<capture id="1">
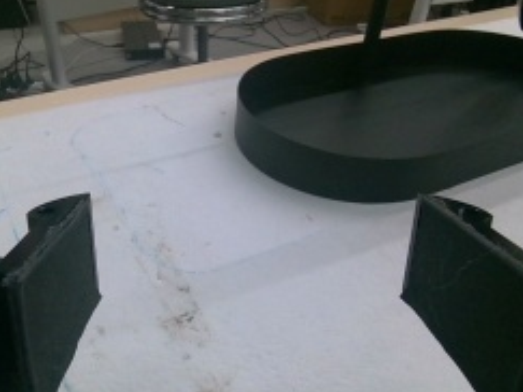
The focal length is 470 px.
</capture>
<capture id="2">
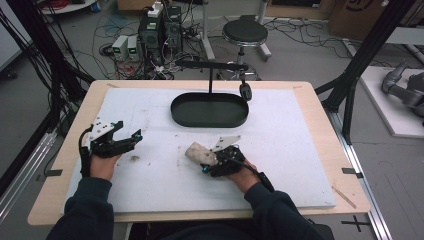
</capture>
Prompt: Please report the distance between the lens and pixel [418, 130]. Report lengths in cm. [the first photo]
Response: About 36.1 cm from the camera.

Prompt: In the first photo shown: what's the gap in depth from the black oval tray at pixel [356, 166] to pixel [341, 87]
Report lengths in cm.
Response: The gap is 13.8 cm.

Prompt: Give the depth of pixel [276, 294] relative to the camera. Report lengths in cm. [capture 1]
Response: It's roughly 22.0 cm from the lens.

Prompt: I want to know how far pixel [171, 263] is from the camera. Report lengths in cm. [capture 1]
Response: Looks like 23.1 cm.

